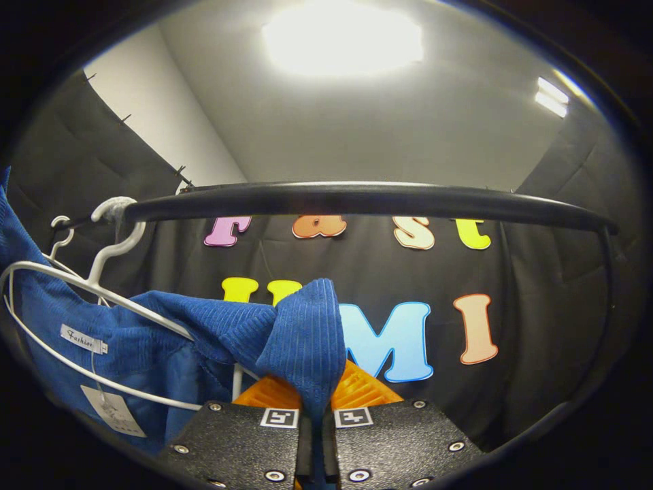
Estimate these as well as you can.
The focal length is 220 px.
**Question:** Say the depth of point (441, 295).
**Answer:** 641 mm

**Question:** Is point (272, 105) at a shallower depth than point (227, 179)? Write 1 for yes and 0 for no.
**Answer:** 1

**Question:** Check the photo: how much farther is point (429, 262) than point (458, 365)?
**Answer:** 253 mm

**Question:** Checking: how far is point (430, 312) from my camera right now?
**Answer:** 607 mm

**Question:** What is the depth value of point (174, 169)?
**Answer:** 1042 mm

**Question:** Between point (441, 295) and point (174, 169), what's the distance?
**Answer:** 1574 mm

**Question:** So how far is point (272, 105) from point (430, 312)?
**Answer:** 2285 mm

